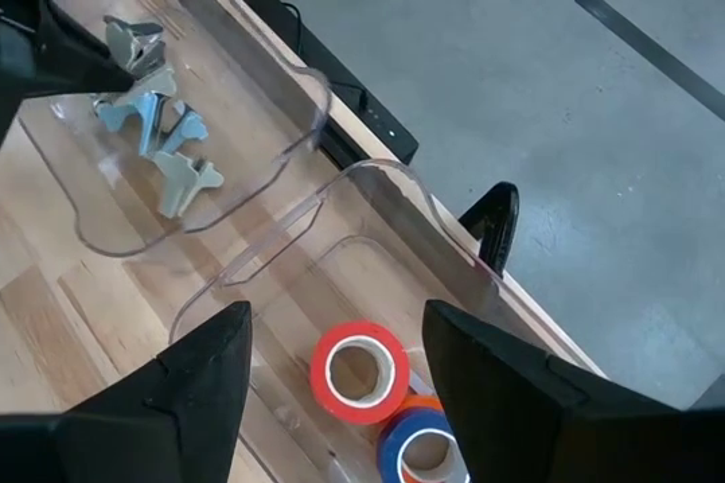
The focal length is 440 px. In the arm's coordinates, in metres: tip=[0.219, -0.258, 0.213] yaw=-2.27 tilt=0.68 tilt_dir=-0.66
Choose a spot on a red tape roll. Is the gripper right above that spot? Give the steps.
Red tape roll: at (361, 370)
Where the gripper would land: (326, 358)
Gap right in the picture ≈ 0.027 m
Gap up in the picture ≈ -0.005 m
Picture right, in the arm's axes = (cos(yaw), sin(yaw)) = (cos(-2.27), sin(-2.27)) = (-0.644, -0.765)
Picture up, in the arm's axes = (-sin(yaw), cos(yaw)) = (0.765, -0.644)
Move = gap right * picture right + gap up * picture up = 0.027 * (-0.644, -0.765) + (-0.005) * (0.765, -0.644) = (-0.021, -0.017) m
New position = tip + move = (0.219, -0.258) + (-0.021, -0.017) = (0.198, -0.275) m
Length of the move = sqrt((-0.021)^2 + (-0.017)^2) = 0.027 m
Lined up (within 0.02 m)? 0.027 >= 0.02, so no
